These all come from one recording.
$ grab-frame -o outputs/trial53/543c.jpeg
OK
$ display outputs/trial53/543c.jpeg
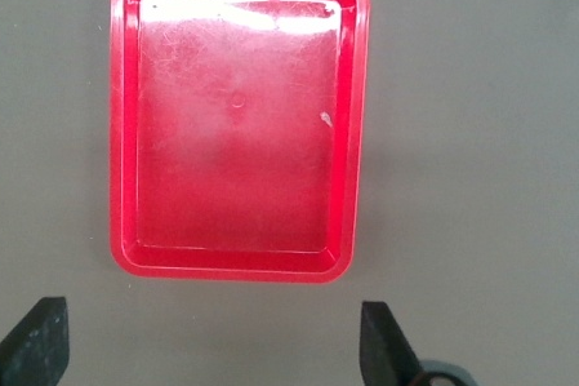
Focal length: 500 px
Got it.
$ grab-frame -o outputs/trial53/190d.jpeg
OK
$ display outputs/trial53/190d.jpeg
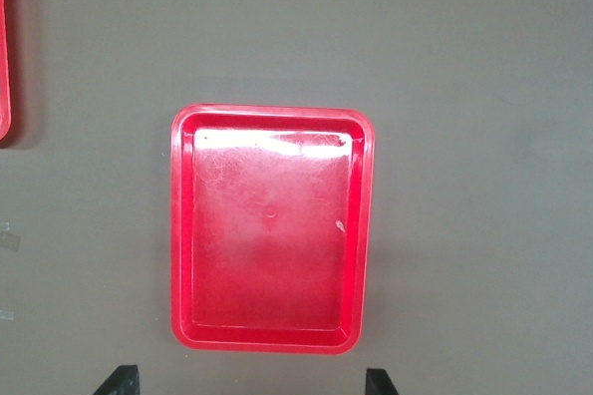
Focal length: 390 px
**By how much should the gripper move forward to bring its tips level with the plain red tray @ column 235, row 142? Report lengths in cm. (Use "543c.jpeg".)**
about 39.5cm

